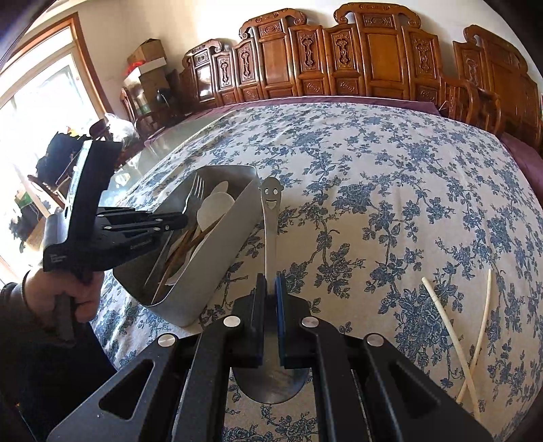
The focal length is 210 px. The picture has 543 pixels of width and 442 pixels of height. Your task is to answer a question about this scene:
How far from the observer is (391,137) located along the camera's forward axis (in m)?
0.34

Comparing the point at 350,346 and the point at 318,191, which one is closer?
the point at 350,346

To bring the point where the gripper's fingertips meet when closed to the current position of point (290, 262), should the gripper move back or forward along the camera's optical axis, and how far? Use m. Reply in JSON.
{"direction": "forward", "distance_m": 0.086}

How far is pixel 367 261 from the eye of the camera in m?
0.19

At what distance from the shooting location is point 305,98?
103.9 cm

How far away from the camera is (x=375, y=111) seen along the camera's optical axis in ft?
1.49

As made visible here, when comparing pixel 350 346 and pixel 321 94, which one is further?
pixel 321 94

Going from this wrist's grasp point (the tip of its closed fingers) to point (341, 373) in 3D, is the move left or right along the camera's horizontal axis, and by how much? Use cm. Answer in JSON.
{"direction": "right", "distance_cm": 2.1}

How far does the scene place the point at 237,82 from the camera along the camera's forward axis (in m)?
1.29

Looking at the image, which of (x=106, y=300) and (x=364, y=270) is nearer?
(x=364, y=270)

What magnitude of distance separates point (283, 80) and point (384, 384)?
1.50m

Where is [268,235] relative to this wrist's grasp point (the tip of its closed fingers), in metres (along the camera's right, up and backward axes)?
(-0.002, 0.033, -0.005)

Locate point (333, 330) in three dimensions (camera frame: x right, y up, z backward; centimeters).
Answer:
(2.5, -4.0, -7.2)

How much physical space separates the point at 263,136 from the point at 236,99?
48.76 inches

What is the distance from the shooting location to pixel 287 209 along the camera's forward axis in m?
0.27

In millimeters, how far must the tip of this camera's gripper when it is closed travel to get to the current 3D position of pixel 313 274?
81

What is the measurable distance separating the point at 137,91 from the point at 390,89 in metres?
2.05

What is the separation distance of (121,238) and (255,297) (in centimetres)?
12.7

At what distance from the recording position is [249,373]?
0.09 m

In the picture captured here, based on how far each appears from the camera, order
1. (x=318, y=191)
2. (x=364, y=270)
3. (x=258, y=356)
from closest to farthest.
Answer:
(x=258, y=356)
(x=364, y=270)
(x=318, y=191)

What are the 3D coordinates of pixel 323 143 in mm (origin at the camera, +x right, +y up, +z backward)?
(104, 165, -372)

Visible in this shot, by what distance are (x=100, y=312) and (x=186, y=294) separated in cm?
20.0

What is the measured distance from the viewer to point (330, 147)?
0.36m

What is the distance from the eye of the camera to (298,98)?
42.42 inches

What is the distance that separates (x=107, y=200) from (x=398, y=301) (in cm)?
74.0

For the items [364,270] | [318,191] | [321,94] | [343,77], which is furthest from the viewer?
[321,94]

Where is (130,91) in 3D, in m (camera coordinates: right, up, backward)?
(-1.321, 1.298, -1.320)
